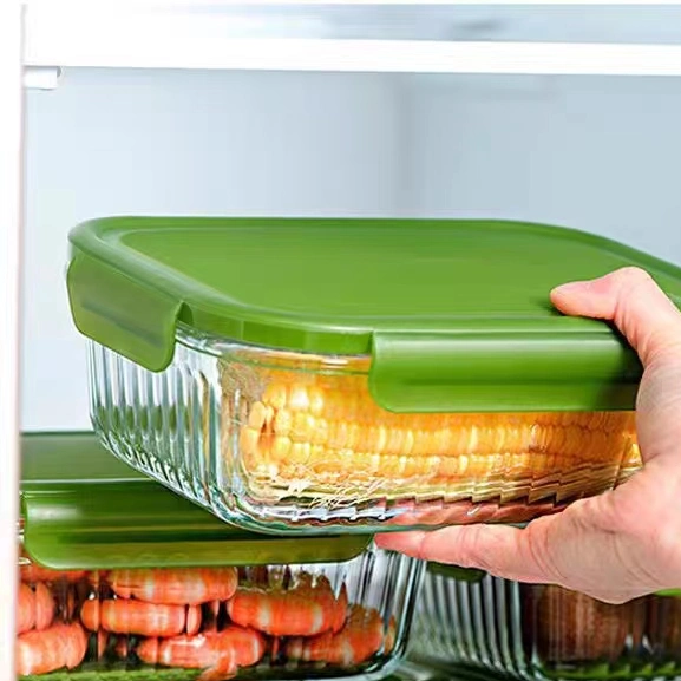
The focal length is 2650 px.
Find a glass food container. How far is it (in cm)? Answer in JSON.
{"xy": [370, 364], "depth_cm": 80.9}
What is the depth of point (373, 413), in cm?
82.2
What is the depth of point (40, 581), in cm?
89.7
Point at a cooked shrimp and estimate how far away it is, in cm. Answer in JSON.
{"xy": [175, 584], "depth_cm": 90.4}
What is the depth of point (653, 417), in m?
0.822
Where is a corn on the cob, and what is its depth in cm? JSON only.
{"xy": [417, 445], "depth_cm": 82.7}
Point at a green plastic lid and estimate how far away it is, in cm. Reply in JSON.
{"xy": [388, 302], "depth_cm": 84.0}
